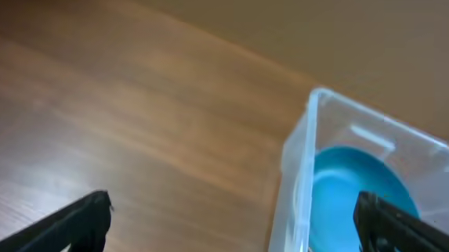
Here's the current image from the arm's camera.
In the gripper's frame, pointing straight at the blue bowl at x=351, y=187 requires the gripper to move down.
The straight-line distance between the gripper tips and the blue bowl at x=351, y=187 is 40.1 centimeters.
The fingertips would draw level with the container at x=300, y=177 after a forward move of 16.3 centimeters.
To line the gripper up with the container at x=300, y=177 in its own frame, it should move 7.8 centimeters right and 12.5 centimeters down.
